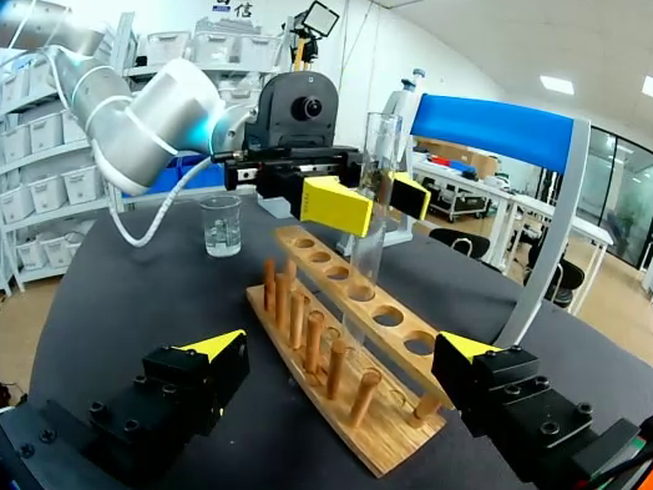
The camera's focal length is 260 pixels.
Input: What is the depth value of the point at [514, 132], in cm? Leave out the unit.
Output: 22
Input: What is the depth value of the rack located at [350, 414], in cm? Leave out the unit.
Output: 15
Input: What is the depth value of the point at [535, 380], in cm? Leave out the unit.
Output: 6
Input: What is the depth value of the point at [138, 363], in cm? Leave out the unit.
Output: 19
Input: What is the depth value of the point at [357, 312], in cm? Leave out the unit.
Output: 17
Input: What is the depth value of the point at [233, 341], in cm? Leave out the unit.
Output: 10
